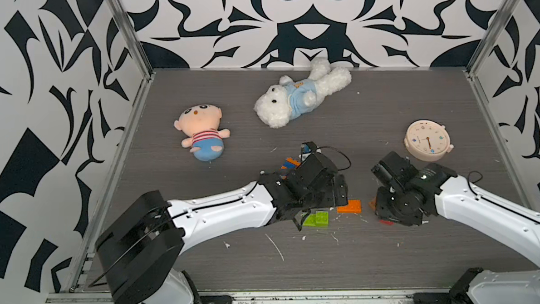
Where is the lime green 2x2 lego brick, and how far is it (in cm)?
(321, 216), 86.8 cm
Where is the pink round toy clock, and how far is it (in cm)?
(424, 138), 102.4 cm
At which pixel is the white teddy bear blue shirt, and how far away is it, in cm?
(282, 102), 102.4 cm
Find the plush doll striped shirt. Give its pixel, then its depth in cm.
(203, 121), 99.0 cm
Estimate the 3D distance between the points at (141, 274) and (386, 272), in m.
0.59
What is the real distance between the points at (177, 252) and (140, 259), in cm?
4.9
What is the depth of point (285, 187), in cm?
62.4
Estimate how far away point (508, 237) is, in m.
0.49
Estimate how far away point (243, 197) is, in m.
0.54
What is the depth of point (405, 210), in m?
0.69
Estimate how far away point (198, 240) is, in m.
0.48
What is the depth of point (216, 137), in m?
0.98
